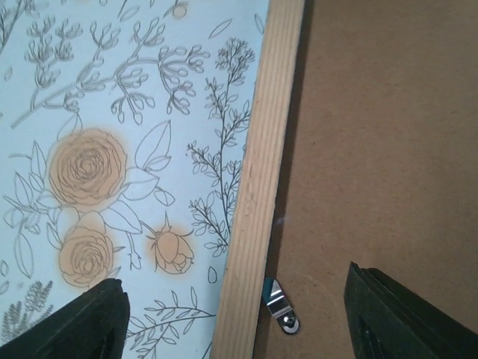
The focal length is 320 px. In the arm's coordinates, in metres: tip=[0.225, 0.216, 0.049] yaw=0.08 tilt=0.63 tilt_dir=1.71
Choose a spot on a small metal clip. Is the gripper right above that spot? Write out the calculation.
Small metal clip: at (275, 299)
Where the gripper would land: (239, 286)
Offset right in the picture: about 0.014 m
Offset up in the picture: about -0.006 m
Picture right, in the arm's axes = (cos(yaw), sin(yaw)) = (cos(0.08), sin(0.08)) = (0.997, 0.080)
Picture up, in the arm's axes = (-sin(yaw), cos(yaw)) = (-0.080, 0.997)
Move = offset right * picture right + offset up * picture up = 0.014 * (0.997, 0.080) + (-0.006) * (-0.080, 0.997) = (0.014, -0.005) m
New position = tip + move = (0.225, 0.216) + (0.014, -0.005) = (0.239, 0.211) m
Distance to move = sqrt(0.014^2 + (-0.005)^2) = 0.015 m
Lined up (within 0.02 m)? 0.015 < 0.02, so yes
